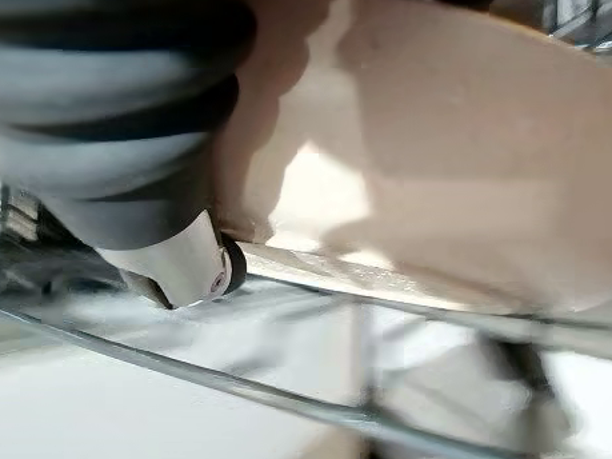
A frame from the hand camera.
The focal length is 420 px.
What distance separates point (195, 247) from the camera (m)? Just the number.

0.105

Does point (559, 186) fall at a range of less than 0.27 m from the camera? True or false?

true

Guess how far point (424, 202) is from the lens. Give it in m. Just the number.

0.114

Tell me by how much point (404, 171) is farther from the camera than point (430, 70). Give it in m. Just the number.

0.025

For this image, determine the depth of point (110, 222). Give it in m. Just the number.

0.089

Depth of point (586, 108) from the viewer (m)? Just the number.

0.091

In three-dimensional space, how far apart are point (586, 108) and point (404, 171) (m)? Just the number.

0.040

